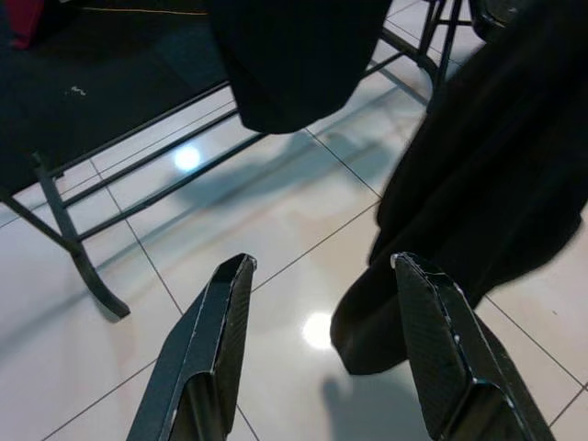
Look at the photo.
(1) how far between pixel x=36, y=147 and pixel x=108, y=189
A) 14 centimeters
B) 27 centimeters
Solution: B
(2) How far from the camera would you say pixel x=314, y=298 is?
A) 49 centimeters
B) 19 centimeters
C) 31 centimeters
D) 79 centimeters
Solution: D
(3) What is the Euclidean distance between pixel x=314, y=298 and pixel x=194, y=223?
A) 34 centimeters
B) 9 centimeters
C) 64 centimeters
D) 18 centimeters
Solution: A
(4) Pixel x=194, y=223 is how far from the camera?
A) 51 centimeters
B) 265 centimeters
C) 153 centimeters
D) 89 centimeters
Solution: D
